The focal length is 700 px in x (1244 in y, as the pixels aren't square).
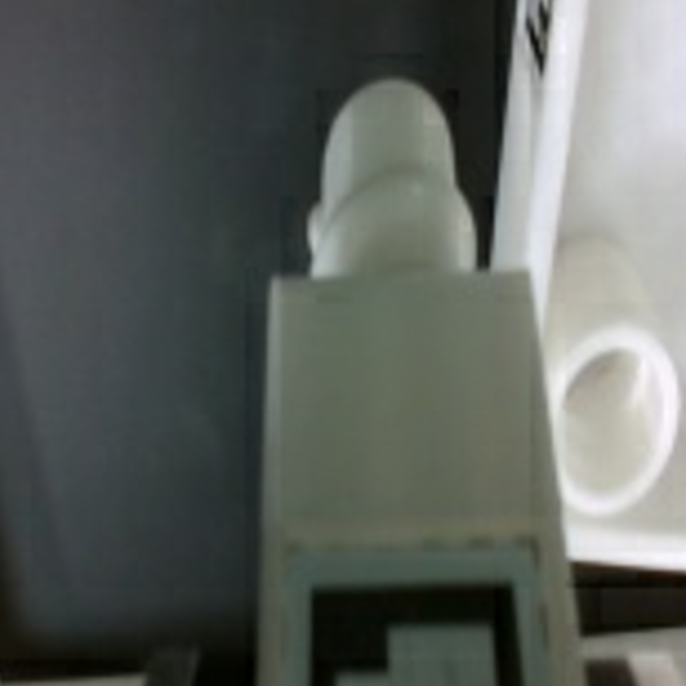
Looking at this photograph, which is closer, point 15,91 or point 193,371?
point 15,91

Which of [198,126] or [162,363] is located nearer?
[198,126]

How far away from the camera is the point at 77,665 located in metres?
0.249

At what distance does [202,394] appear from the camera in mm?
211

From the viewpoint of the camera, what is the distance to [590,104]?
0.575ft

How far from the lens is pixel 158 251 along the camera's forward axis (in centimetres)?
19.7

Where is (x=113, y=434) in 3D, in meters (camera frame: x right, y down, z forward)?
(-0.070, 0.016, 0.217)

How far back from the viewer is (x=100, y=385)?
0.695 ft

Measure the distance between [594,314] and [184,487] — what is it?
127 millimetres

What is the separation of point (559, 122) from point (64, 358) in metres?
0.144

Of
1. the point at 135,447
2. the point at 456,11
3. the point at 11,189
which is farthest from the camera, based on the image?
the point at 135,447

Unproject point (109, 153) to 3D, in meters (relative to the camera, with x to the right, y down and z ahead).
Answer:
(-0.062, -0.028, 0.188)

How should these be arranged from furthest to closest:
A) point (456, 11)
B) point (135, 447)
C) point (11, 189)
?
point (135, 447)
point (11, 189)
point (456, 11)

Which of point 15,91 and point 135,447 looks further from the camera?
point 135,447

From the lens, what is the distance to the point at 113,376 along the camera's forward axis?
21.0 cm

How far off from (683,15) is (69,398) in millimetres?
178

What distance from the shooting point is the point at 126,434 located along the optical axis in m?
0.217

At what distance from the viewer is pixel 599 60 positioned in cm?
17.2

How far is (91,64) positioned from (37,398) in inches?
2.58

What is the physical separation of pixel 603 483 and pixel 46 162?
15.4cm

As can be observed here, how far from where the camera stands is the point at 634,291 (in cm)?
17.3

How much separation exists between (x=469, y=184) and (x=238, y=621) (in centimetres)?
11.6

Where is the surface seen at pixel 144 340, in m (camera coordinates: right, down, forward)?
(-0.058, 0.000, 0.206)
